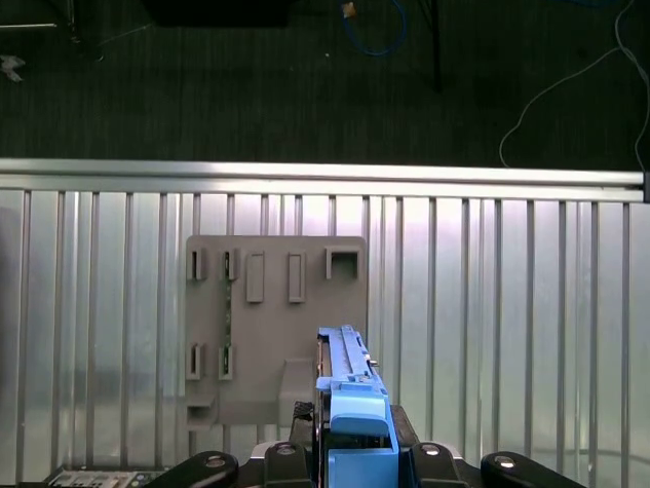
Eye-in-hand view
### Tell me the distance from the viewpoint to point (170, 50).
approx. 130 centimetres

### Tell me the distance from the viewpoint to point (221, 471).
approx. 9 centimetres

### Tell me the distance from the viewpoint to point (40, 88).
approx. 129 centimetres

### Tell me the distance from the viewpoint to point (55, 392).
approx. 47 centimetres

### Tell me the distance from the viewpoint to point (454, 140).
approx. 132 centimetres

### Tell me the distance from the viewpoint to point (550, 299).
approx. 49 centimetres

